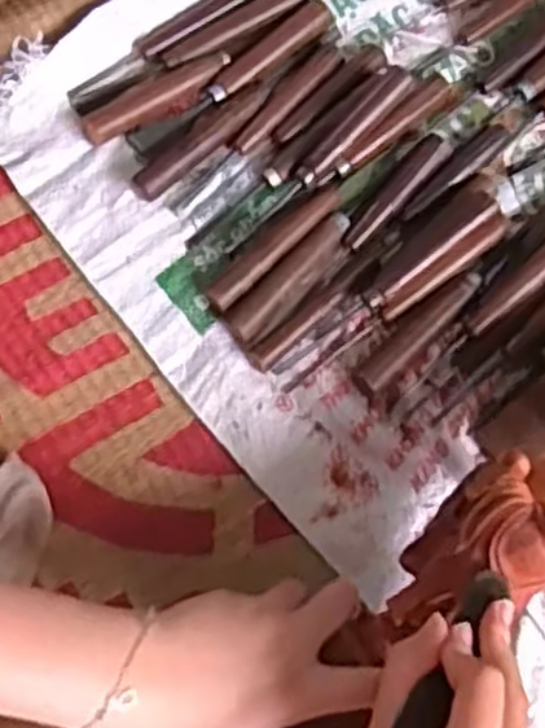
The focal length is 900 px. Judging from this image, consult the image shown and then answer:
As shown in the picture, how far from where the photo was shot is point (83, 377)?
0.59 metres

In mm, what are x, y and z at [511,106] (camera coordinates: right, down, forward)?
(175, -187, 635)

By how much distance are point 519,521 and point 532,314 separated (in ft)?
0.55

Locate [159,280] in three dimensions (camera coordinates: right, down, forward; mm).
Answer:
(-75, -57, 602)

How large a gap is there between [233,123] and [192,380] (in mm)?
182

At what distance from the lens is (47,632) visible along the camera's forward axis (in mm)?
404

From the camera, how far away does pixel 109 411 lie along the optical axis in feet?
1.93

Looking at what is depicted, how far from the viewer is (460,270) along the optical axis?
1.972 feet

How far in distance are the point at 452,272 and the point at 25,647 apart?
34.4cm

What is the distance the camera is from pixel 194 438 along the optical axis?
58.6 centimetres

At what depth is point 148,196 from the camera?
0.61 metres

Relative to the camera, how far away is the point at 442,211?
60.4cm

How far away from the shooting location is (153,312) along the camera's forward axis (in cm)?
59.6

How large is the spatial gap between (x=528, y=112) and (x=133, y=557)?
1.319ft

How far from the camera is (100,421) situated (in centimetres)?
58.5

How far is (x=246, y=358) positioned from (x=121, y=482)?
0.348 ft

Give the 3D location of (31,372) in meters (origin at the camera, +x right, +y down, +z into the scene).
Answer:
(-0.152, 0.002, 0.590)
